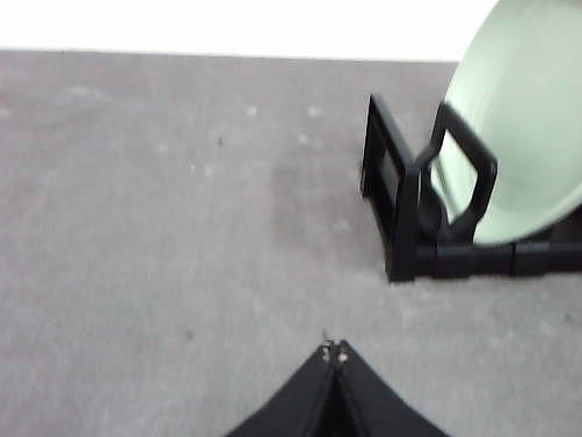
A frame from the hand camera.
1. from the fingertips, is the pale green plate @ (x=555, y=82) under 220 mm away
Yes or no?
No.
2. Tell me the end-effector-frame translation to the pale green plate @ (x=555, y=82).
141 mm to the right, then 55 mm up, then 238 mm forward.
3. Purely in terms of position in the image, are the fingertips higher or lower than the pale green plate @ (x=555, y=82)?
Lower.
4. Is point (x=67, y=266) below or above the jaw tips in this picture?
Above.
